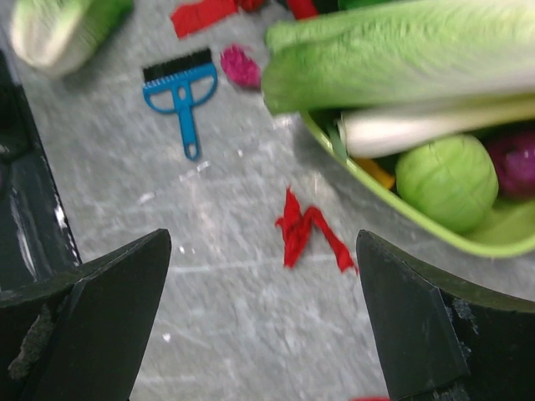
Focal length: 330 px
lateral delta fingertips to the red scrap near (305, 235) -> 4.0 cm to the right
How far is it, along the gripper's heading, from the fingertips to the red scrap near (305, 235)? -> approximately 12.5 cm
